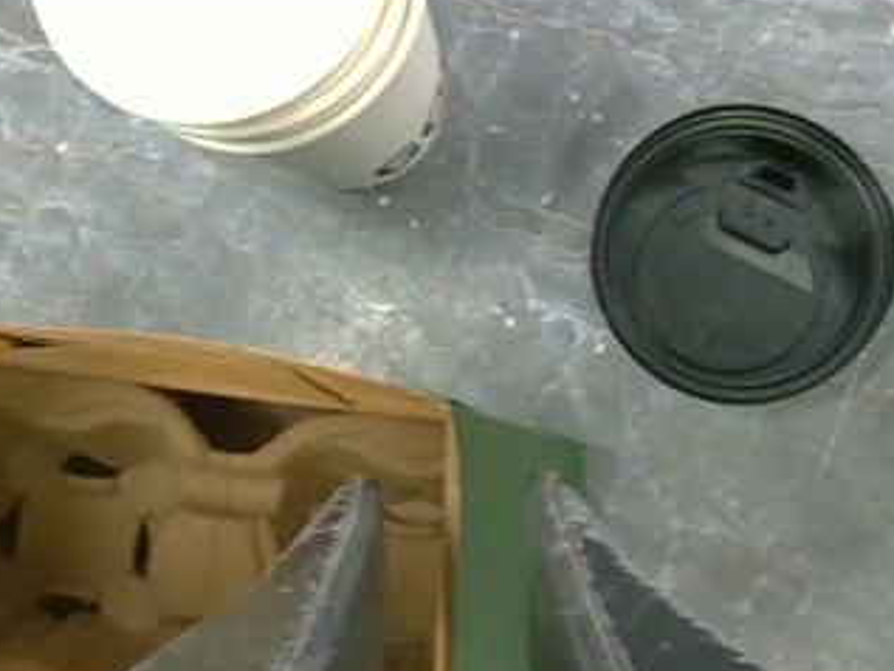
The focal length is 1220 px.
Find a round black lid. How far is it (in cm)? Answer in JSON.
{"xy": [743, 241], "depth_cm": 38.3}
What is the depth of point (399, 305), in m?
0.419
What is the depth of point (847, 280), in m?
0.382
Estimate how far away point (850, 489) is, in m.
0.392
